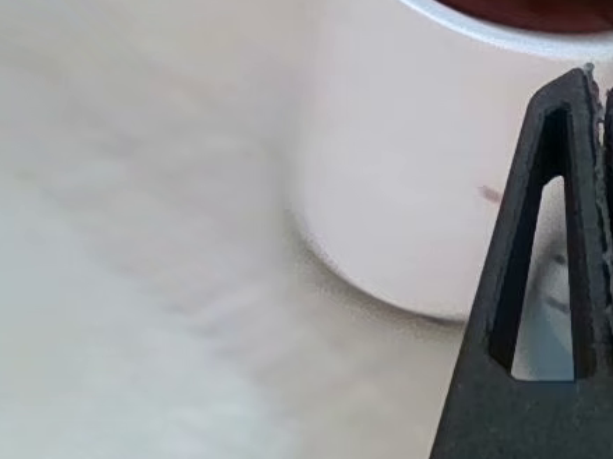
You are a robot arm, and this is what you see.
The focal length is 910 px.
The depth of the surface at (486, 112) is 0.442 meters.
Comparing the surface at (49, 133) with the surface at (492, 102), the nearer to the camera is the surface at (492, 102).
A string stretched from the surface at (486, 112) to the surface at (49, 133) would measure 0.359 meters.
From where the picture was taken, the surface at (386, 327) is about 0.597 meters away.
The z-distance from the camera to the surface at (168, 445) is 0.540 meters.
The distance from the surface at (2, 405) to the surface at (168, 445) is 0.092 meters.
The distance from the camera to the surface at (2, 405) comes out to 0.550 meters.
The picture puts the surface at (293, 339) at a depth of 0.588 meters.
